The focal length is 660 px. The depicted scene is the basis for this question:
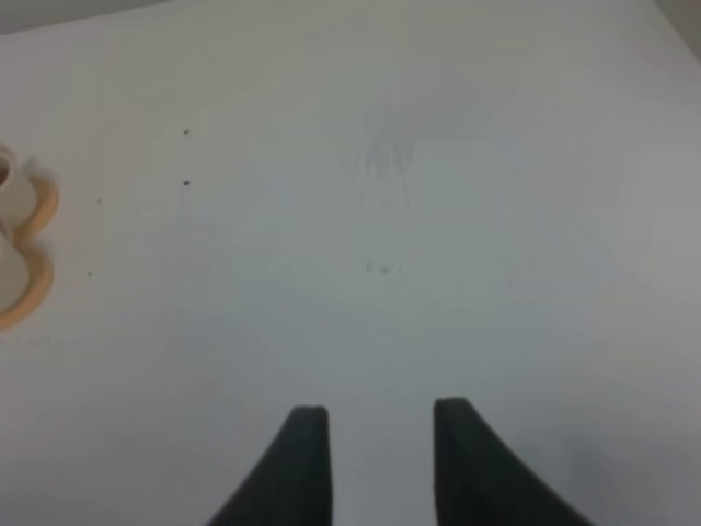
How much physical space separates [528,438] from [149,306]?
235 mm

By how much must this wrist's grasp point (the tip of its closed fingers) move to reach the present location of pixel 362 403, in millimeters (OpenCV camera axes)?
(3, 43, 236)

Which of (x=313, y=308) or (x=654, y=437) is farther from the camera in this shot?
(x=313, y=308)

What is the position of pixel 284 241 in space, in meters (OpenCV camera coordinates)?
(-0.042, -0.017, 0.431)

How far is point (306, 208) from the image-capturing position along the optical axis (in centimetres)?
44.8

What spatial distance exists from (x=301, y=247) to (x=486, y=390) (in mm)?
150

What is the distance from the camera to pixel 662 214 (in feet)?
1.360

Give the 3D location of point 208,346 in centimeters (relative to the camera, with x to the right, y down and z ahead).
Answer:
(-8.2, 4.7, 38.8)

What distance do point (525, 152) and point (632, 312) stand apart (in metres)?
0.139

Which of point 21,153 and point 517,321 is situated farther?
point 21,153

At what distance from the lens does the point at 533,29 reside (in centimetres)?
54.0

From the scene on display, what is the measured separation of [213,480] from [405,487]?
98 millimetres

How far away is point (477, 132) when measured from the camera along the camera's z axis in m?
0.476

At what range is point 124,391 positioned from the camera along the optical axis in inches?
14.75

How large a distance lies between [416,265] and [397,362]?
0.069 meters

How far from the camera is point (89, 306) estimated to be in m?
0.414

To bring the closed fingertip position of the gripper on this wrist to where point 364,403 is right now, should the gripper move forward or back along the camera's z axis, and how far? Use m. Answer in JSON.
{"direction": "forward", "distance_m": 0.236}

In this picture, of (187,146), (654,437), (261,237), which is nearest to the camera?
(654,437)

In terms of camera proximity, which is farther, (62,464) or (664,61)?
(664,61)

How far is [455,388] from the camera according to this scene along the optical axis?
1.163 feet

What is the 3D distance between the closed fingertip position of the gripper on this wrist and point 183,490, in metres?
0.247

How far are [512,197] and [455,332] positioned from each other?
111 mm

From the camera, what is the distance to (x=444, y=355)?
0.369m

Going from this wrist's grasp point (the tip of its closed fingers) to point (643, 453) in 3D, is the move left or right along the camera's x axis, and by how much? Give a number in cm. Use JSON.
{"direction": "right", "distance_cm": 13.9}

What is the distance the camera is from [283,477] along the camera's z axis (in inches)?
3.57

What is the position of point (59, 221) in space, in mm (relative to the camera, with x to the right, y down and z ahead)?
(-200, -31, 461)

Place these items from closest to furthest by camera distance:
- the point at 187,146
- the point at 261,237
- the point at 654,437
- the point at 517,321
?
1. the point at 654,437
2. the point at 517,321
3. the point at 261,237
4. the point at 187,146
